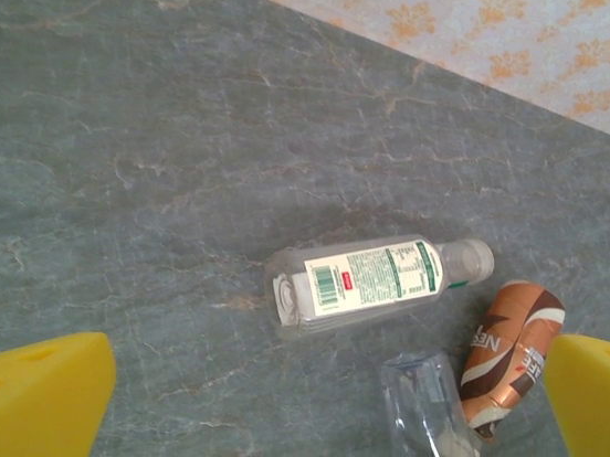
quick check: the white-green label to the left of gripper?
no
Could the fingertips reach the white-green bottle by traveling at most 20 inches in a straight line?
yes
Would the gripper's fingertips be past the white-green label after a 3 inches push forward?
no
